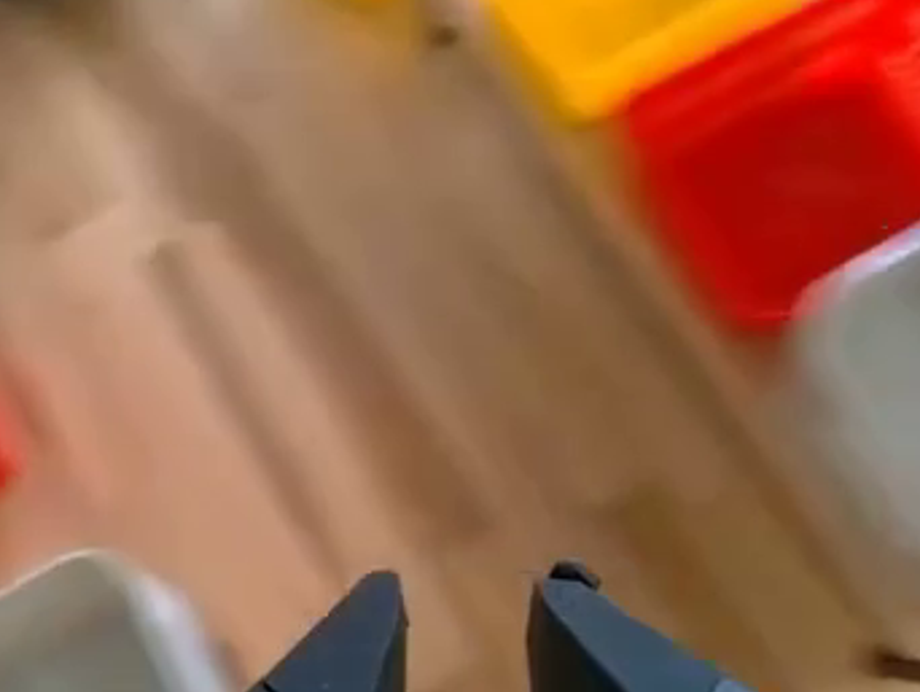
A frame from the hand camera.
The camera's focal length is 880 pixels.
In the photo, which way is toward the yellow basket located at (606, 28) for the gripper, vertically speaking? Up
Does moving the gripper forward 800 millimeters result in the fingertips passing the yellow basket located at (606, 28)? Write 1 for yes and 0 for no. 1
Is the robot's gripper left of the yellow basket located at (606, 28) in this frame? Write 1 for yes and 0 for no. 1
